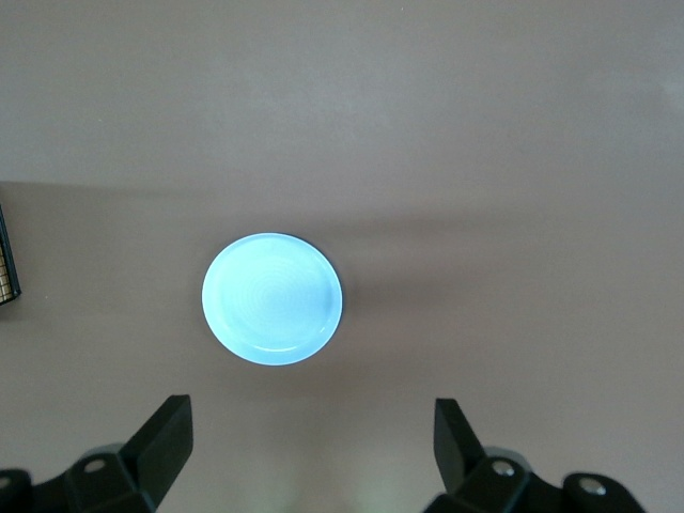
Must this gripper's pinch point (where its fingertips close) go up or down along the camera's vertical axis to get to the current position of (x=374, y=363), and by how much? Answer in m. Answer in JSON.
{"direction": "down", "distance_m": 0.091}

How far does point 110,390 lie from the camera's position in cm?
59.6

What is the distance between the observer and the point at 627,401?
60.4cm

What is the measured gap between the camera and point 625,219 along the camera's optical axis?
54.3 centimetres

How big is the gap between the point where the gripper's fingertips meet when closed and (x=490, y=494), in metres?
0.082

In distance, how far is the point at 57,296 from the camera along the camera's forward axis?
0.563m

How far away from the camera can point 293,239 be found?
54.6cm

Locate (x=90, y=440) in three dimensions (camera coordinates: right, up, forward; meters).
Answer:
(-0.382, -0.274, 0.615)

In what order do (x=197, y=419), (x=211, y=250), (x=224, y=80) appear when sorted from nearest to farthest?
1. (x=224, y=80)
2. (x=211, y=250)
3. (x=197, y=419)

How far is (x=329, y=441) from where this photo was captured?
0.618 metres

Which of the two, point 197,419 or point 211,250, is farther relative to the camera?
point 197,419

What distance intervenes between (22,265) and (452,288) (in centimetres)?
58.3

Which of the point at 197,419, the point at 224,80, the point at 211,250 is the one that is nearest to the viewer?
the point at 224,80

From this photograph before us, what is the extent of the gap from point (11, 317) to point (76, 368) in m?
0.110

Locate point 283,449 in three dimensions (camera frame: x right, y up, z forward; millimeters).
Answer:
(-92, -288, 620)

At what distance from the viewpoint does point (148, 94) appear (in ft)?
1.655

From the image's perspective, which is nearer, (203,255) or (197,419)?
(203,255)

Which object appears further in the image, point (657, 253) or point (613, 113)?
point (657, 253)

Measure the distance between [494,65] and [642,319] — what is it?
0.405 m

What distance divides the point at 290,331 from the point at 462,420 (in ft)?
1.516

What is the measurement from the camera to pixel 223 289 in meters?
0.560

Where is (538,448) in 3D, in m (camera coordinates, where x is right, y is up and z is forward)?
(0.293, -0.288, 0.621)

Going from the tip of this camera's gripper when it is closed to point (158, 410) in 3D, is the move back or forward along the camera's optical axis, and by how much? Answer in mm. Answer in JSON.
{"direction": "back", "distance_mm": 30}

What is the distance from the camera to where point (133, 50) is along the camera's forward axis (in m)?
0.493

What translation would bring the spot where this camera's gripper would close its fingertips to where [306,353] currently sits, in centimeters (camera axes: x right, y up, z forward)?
(-4.2, -7.1, 40.5)

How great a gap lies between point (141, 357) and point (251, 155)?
1.073 feet

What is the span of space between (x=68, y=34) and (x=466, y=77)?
480 millimetres
